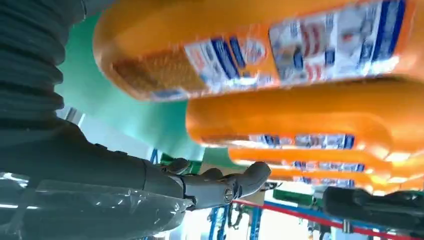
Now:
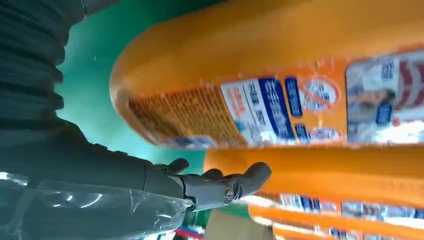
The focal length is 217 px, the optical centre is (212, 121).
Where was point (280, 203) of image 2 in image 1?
[250, 143]
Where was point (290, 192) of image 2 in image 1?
[255, 133]
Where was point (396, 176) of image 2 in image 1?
[333, 112]
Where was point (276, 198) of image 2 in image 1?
[246, 139]
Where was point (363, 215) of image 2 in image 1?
[312, 146]
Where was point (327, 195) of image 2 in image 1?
[283, 132]
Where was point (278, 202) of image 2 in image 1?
[249, 142]
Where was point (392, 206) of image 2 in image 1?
[329, 135]
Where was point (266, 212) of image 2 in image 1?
[243, 153]
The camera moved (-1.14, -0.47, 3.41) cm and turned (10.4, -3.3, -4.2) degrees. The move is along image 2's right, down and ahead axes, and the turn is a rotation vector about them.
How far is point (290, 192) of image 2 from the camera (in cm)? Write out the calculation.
Same point in image 1: (255, 133)
Lens distortion: small
Without the rotation = (255, 133) rotated by (-10.4, 3.3, 4.2) degrees = (267, 178)
Parallax in x = 267 - 290 = -23 px
Pixels from centre = 267 - 212 = 55 px
Depth = (focal length · move right - pixels from centre · move ahead) / parallax = (217 · (-1.14) - 55 · 3.41) / (-23) = (-247.38 - 187.55) / (-23) = -434.93 / (-23) = 18.9 cm
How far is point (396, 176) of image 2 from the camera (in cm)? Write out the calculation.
Same point in image 1: (333, 112)
Lens distortion: small
Without the rotation = (333, 112) rotated by (-10.4, 3.3, 4.2) degrees = (351, 162)
Parallax in x = 351 - 396 = -45 px
Pixels from centre = 351 - 212 = 139 px
Depth = (focal length · move right - pixels from centre · move ahead) / parallax = (217 · (-1.14) - 139 · 3.41) / (-45) = (-247.38 - 473.99) / (-45) = -721.37 / (-45) = 16.0 cm
